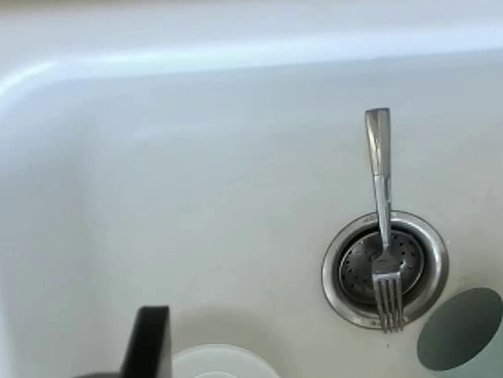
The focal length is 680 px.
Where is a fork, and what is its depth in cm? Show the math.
Pixel: (388, 263)
Edges: (379, 108), (389, 332)
Size in the image = sqrt((389 - 379)**2 + (332 - 108)**2) = 224 px
Physical size ~ 19.8 cm
Distance from the camera = focal length * physical size / size in the image = 680 * 19.8 / 224 = 60.1 cm
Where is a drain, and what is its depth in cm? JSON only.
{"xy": [416, 240], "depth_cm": 58.2}
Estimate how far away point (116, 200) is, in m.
0.561
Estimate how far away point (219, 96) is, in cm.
53.6
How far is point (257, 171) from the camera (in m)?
0.558
